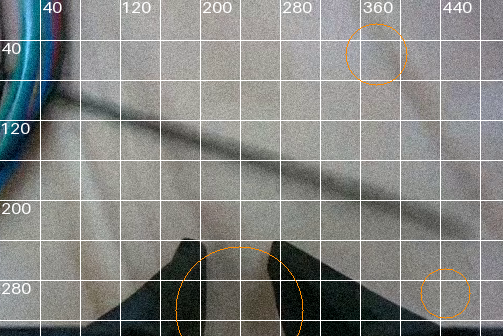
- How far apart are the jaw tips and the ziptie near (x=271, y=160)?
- 32 millimetres
